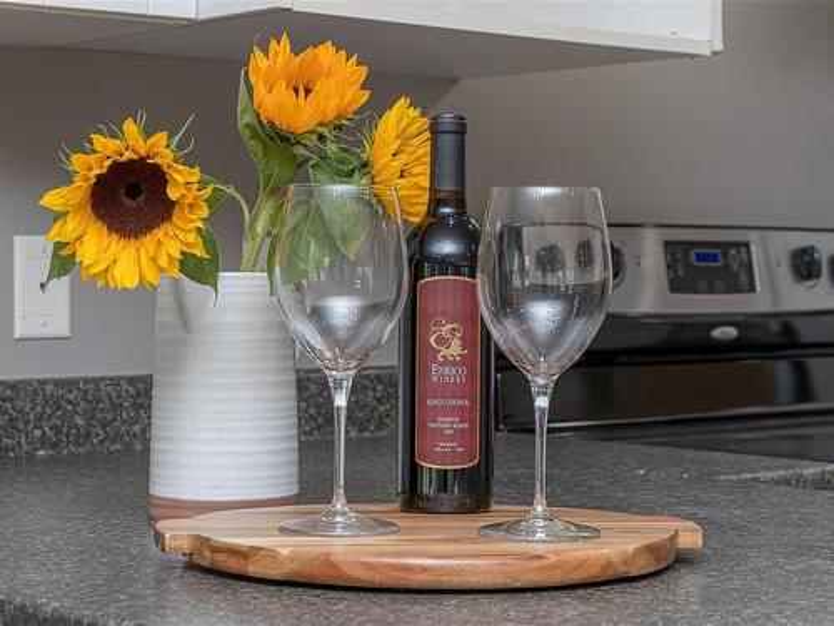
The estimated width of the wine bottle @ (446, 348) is 69 mm.
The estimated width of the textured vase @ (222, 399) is 117 mm.
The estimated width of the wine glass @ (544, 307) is 91 mm.
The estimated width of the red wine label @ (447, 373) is 50 mm.
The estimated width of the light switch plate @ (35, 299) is 57 mm.
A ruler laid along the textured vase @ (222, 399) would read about 194 mm.
